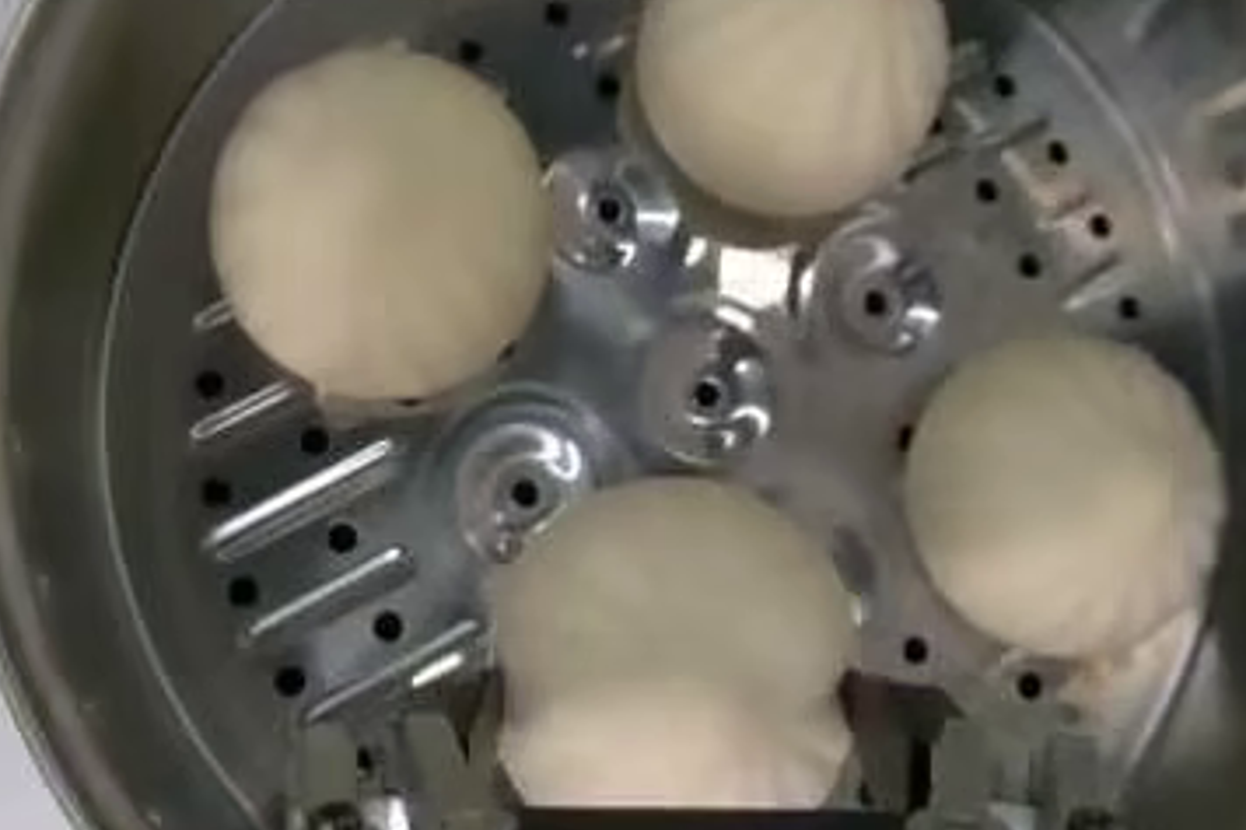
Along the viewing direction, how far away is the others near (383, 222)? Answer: ~22.9 cm.
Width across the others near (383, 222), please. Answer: ~7.0 cm.
